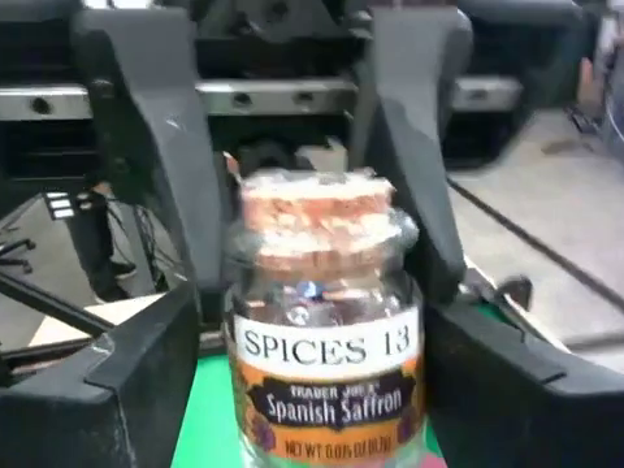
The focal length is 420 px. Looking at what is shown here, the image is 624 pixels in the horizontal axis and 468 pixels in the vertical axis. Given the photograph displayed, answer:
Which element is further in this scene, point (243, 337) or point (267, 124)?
point (267, 124)

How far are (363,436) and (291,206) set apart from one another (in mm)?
41

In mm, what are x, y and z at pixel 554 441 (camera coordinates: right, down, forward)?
(35, 30, 65)

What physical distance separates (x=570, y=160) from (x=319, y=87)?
396.5 cm

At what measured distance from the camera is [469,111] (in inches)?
6.22

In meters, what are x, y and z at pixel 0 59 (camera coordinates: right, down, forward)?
(-0.092, -0.052, 0.115)

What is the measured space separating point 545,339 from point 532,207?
2.554 metres

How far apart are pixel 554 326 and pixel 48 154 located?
2054mm

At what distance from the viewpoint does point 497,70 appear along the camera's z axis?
148mm

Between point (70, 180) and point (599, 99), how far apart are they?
4.626m

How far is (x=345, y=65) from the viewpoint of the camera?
13.7 centimetres

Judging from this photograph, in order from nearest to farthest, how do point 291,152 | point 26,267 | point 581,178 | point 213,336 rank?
point 291,152 < point 213,336 < point 26,267 < point 581,178

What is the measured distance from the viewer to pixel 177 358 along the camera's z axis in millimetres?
80

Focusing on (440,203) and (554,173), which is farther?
(554,173)

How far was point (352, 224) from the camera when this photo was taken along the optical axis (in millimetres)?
72

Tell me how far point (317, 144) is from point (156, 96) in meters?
0.071

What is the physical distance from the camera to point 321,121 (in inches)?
5.75

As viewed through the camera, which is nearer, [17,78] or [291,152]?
[17,78]

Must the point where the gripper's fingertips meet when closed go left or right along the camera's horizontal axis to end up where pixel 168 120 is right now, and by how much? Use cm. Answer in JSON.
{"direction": "left", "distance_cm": 3.1}

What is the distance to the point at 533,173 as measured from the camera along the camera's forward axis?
3382mm

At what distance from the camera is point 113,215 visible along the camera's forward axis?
5.517 ft

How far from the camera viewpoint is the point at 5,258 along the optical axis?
8.965ft

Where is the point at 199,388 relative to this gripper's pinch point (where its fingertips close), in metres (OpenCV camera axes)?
(-0.150, 0.188, 0.443)

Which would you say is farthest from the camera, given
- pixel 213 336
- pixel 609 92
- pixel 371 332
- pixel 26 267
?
pixel 609 92

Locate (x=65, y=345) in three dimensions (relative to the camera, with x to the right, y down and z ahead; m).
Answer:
(-0.385, 0.174, 0.622)

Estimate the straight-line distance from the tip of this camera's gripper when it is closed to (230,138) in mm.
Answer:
69

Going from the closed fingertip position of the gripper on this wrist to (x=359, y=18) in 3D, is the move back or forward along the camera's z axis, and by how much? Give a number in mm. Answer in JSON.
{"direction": "forward", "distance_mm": 19}
